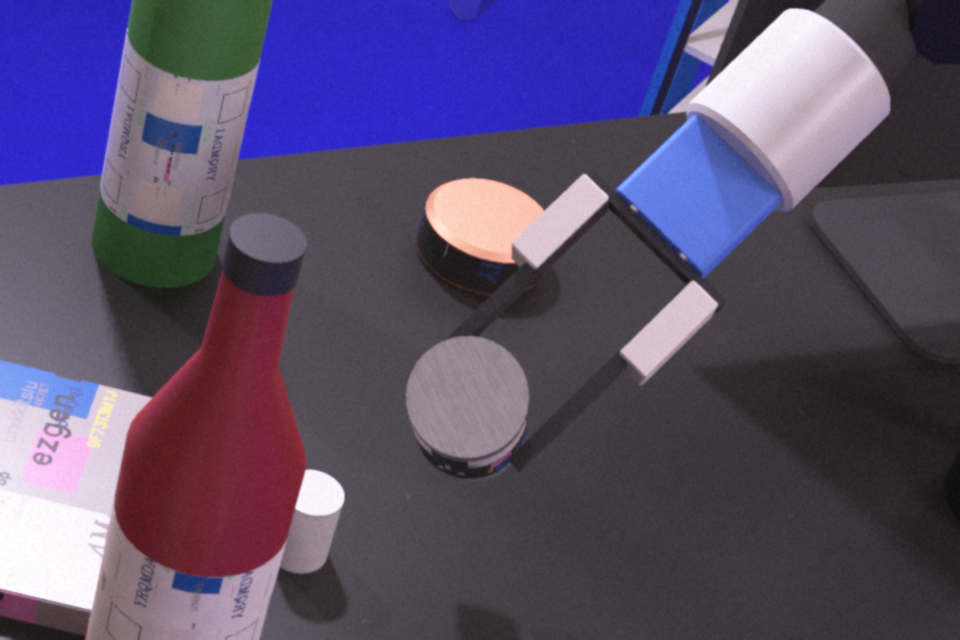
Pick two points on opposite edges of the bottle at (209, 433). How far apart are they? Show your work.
Physical size ≈ 7.2 cm
Opposite edges: (134, 418), (304, 452)
Apparent size = √((304 − 134)² + (452 − 418)²) = 173 px
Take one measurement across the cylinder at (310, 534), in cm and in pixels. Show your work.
Physical size ≈ 5.3 cm
Opposite edges: (300, 572), (327, 475)
Apparent size = √((327 − 300)² + (572 − 475)²) = 101 px
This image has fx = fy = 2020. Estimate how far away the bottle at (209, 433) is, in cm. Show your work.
Depth = focal length × physical size ÷ apparent size = 2020 × 7.2 ÷ 173 = 84.1 cm
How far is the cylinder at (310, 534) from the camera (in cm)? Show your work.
Depth = focal length × physical size ÷ apparent size = 2020 × 5.3 ÷ 101 = 106.0 cm
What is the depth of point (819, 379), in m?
1.306
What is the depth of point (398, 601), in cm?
106.4
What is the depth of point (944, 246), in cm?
144.9
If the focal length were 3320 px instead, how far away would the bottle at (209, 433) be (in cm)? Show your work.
Depth = focal length × physical size ÷ apparent size = 3320 × 7.2 ÷ 173 = 138.2 cm
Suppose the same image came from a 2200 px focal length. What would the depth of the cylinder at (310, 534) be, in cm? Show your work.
Depth = focal length × physical size ÷ apparent size = 2200 × 5.3 ÷ 101 = 115.4 cm
